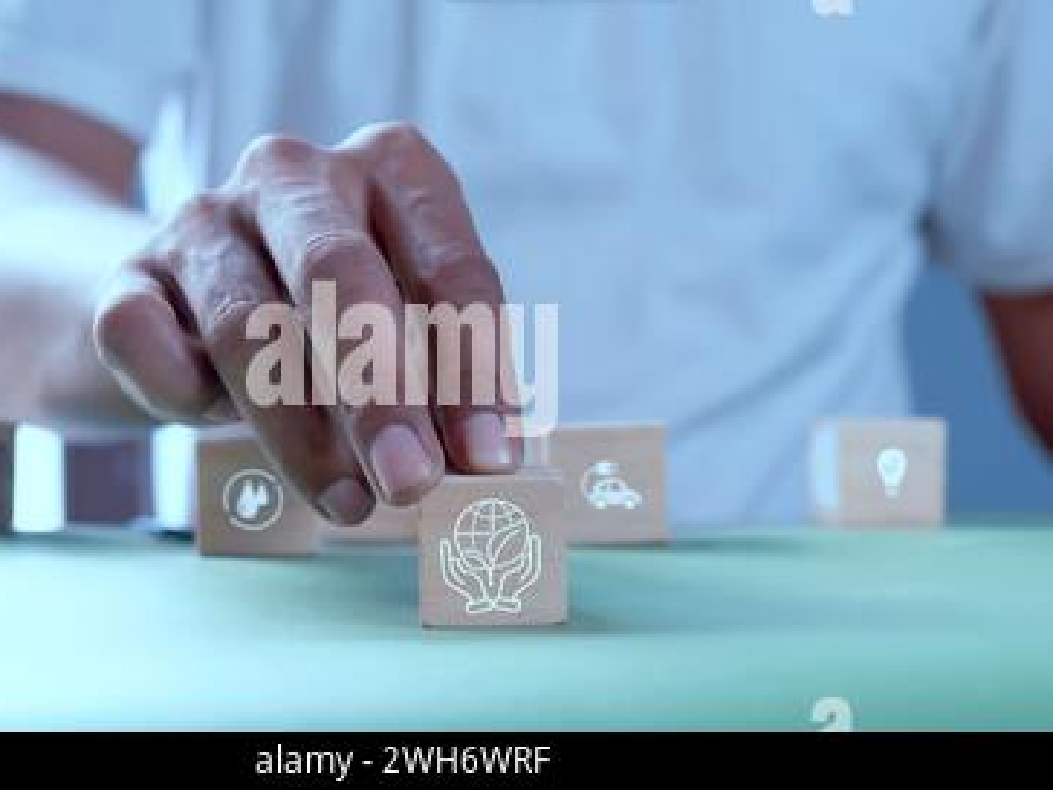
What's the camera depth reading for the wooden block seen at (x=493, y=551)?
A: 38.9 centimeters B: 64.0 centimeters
B
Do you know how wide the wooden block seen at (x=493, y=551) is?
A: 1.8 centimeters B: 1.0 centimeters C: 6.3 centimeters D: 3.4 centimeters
D
